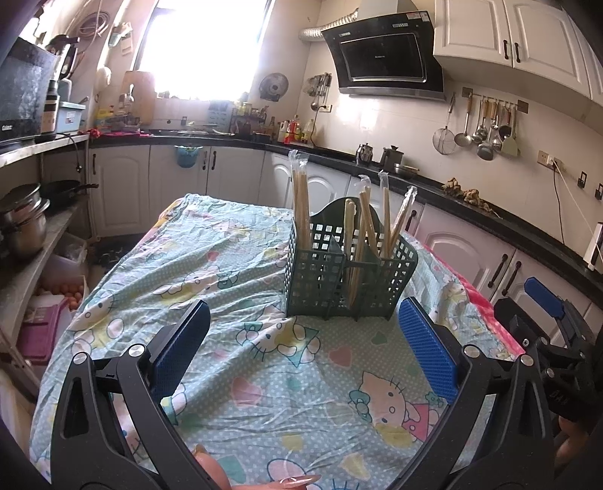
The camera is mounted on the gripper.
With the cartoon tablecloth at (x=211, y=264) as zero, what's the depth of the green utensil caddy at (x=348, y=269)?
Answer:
-91 mm
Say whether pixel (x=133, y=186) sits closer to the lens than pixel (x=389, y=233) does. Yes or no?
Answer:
No
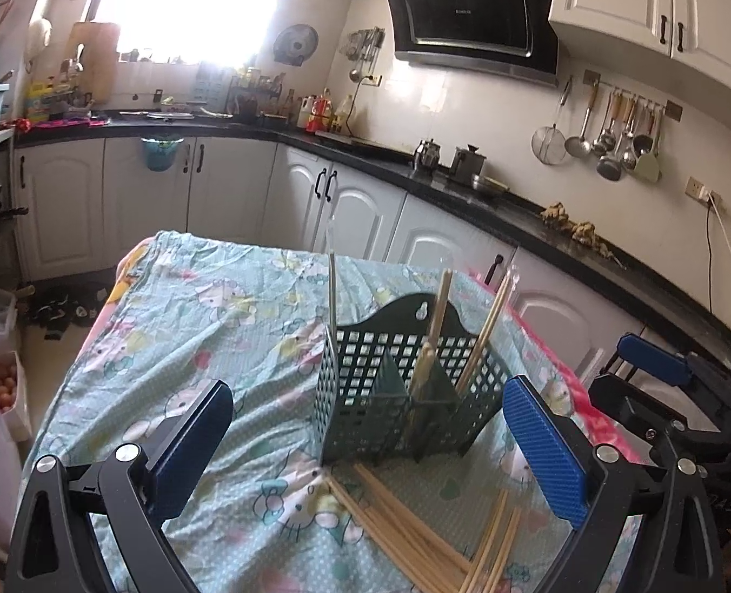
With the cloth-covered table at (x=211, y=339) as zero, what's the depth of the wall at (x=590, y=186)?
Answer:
631 mm
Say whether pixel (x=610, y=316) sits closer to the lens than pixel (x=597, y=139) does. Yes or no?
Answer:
Yes
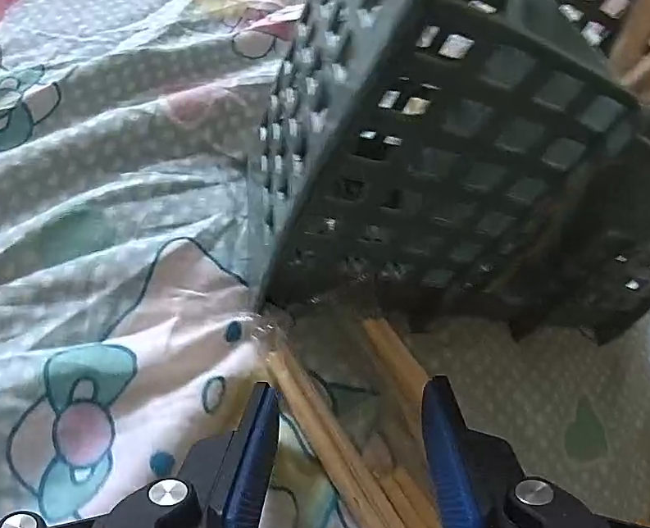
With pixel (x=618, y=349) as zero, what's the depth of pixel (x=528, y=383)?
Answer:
-33 mm
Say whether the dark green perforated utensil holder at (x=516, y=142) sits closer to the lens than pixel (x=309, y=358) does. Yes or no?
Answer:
Yes
